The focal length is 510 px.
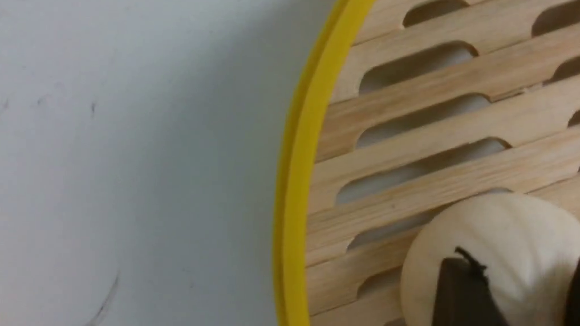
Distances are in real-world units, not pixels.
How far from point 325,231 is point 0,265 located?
11.0 cm

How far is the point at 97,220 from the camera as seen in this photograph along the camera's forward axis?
0.575 feet

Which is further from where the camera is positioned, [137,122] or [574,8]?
[137,122]

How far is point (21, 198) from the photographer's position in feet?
0.572

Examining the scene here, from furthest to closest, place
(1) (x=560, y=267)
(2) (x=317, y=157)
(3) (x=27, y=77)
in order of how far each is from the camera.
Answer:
(3) (x=27, y=77) > (2) (x=317, y=157) > (1) (x=560, y=267)

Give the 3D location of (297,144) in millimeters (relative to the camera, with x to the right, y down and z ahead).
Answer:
(2, -4, 112)

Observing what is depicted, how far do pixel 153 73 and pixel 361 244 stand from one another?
0.088 meters

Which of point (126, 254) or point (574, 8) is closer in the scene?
point (574, 8)

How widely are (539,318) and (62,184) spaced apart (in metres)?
0.147

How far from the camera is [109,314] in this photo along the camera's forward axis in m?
0.177

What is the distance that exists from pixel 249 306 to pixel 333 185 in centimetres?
6.0

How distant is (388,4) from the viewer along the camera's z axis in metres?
0.142

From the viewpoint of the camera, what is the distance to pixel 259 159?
175 millimetres

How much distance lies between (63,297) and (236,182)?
0.069 metres

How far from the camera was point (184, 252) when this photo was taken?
177 mm

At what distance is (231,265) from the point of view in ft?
0.581

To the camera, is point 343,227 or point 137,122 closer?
point 343,227

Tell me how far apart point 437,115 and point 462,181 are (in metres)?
0.021

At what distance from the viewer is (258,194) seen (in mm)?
176

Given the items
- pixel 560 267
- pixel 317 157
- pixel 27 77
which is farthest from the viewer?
pixel 27 77

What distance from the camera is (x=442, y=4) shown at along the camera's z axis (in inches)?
5.74

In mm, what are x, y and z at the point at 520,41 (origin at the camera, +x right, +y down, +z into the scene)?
(66, -35, 146)

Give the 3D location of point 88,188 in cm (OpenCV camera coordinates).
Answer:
(-6.6, 0.8, 17.5)
